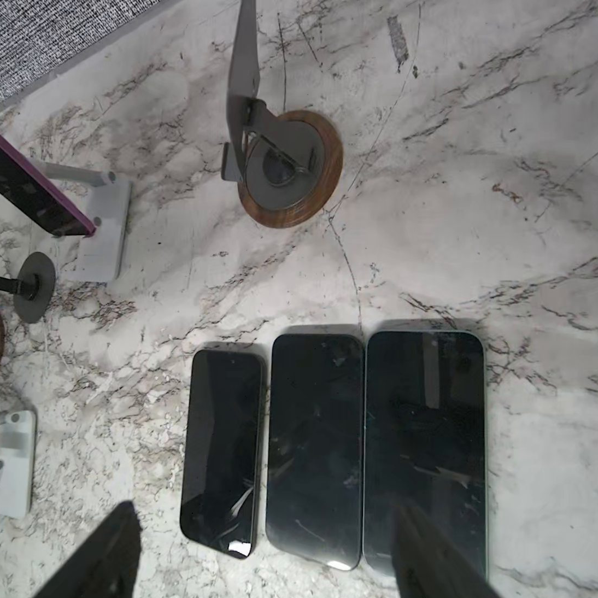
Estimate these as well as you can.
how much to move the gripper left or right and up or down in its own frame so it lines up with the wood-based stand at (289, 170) Shift 2.5 centimeters right and 5.2 centimeters up.
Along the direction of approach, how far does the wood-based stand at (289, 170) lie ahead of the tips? 24.9 centimeters along the approach axis.
